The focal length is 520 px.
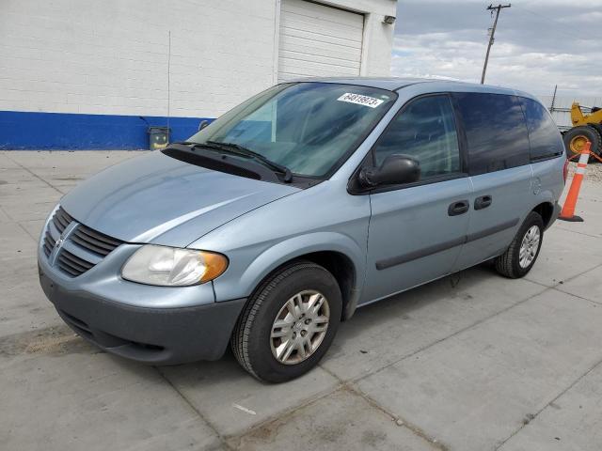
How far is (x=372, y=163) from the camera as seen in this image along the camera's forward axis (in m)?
3.14

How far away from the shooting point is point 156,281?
2.43 m

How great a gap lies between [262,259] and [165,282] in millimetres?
482

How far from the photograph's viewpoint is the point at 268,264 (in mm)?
2592

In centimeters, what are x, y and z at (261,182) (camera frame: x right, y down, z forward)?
(-22, -24, 288)

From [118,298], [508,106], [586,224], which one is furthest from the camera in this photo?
[586,224]

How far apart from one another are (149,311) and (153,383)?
68 cm

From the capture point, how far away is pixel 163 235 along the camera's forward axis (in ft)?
8.15

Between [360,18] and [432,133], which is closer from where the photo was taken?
[432,133]

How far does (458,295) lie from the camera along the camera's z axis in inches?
175

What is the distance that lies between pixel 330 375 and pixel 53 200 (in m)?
4.93

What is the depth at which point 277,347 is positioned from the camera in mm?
2805

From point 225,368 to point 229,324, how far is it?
59cm

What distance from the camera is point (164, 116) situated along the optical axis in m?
11.8

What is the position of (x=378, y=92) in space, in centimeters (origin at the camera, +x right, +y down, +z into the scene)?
(52, -90, 350)

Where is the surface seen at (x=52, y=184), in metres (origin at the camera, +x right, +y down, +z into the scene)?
(-3.59, -0.59, 7.49)

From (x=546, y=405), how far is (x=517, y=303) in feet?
5.16

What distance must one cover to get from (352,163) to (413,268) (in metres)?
0.96

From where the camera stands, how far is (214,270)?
2.46 m

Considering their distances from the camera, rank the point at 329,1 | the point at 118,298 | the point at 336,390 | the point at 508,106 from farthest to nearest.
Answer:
the point at 329,1
the point at 508,106
the point at 336,390
the point at 118,298

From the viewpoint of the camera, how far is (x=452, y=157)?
3.75 metres

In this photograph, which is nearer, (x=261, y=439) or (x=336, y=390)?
(x=261, y=439)
